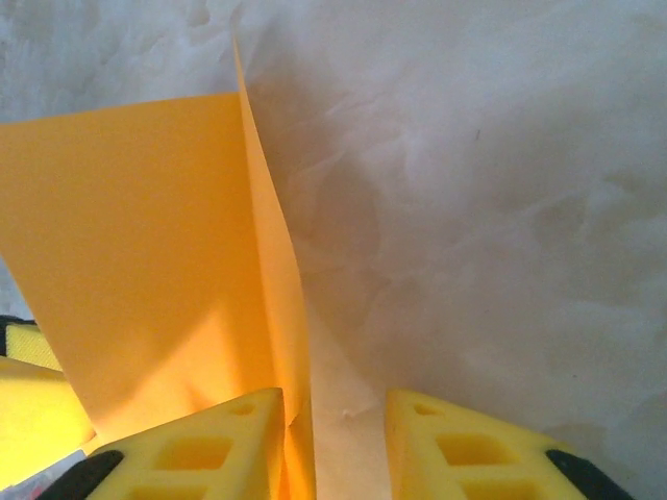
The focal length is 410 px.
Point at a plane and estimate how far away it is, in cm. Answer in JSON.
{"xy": [136, 240], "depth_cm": 11.6}
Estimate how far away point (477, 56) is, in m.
0.084
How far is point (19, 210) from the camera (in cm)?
10.8
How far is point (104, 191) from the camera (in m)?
0.114
